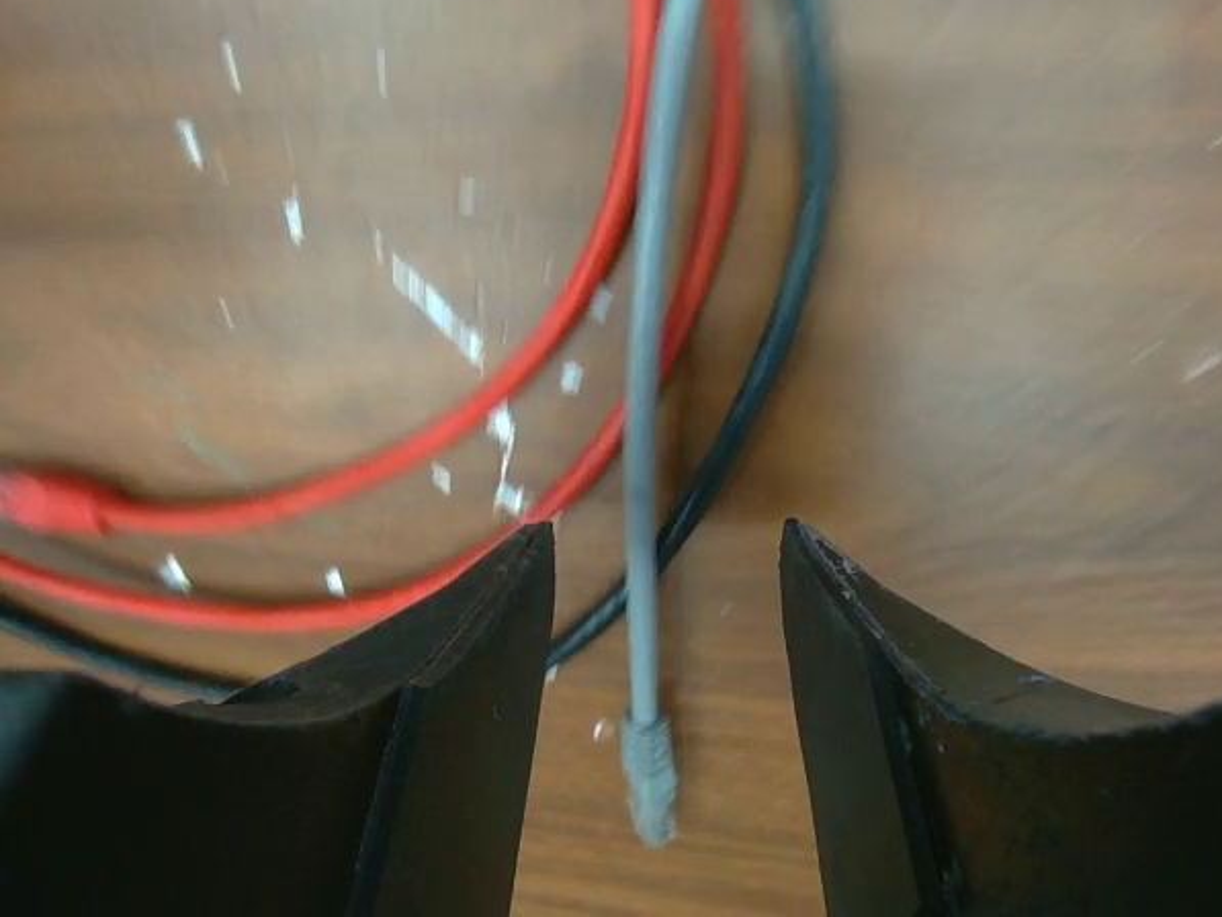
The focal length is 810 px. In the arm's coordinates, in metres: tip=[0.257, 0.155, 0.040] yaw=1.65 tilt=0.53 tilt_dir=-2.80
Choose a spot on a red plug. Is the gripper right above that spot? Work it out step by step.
Red plug: at (37, 502)
Where the gripper would land: (685, 473)
Error right in the picture: about -0.160 m
Error up in the picture: about -0.015 m
Picture right, in the arm's axes = (cos(yaw), sin(yaw)) = (cos(1.65), sin(1.65)) = (-0.079, 0.997)
Picture up, in the arm's axes = (-sin(yaw), cos(yaw)) = (-0.997, -0.079)
Move = error right * picture right + error up * picture up = -0.160 * (-0.079, 0.997) + (-0.015) * (-0.997, -0.079) = (0.028, -0.158) m
New position = tip + move = (0.257, 0.155) + (0.028, -0.158) = (0.285, -0.003) m
Length of the move = sqrt(0.028^2 + (-0.158)^2) = 0.160 m
Lined up (within 0.02 m)? 0.160 >= 0.02, so no
